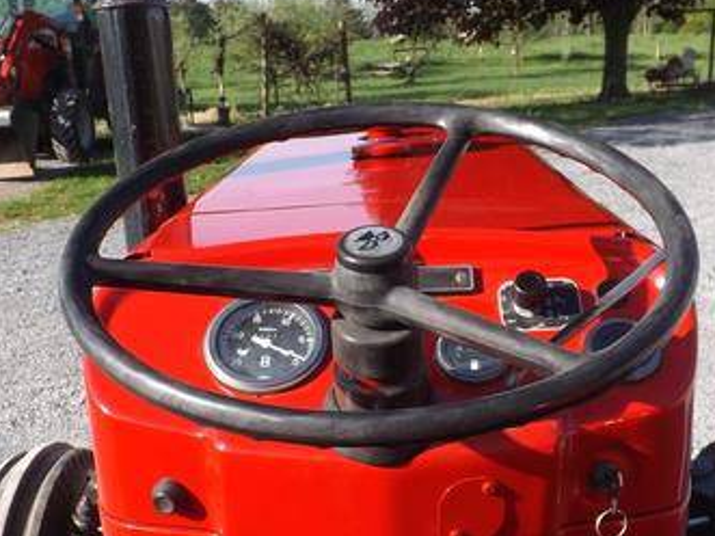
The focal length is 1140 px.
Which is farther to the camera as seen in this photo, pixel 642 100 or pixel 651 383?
pixel 642 100

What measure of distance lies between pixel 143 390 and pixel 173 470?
0.23m

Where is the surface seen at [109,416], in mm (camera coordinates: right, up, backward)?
(-316, -188, -1429)

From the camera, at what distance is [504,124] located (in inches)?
65.0

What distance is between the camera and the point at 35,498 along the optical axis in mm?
1941

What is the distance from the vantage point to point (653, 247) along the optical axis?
169 cm

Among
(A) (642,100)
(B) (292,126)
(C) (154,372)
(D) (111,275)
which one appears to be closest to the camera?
(C) (154,372)

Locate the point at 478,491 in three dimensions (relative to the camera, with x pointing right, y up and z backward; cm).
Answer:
(14, -26, -131)

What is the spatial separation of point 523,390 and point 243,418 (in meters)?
0.29

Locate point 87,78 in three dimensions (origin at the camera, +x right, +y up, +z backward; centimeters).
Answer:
(-287, 200, -1213)

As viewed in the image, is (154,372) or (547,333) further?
(547,333)

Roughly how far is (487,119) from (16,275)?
5071 mm

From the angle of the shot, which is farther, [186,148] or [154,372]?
[186,148]

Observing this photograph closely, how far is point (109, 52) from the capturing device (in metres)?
2.31

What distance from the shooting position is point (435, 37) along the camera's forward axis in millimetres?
17569

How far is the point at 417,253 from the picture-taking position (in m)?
1.65

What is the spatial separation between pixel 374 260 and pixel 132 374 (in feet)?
0.96

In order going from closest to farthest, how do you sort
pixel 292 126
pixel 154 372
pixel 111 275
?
1. pixel 154 372
2. pixel 111 275
3. pixel 292 126

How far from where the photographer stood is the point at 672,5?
16.6 meters

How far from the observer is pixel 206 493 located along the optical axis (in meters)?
1.40

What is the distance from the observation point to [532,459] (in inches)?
52.0

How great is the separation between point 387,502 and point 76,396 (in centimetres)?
309

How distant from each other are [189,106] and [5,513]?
14.4 m
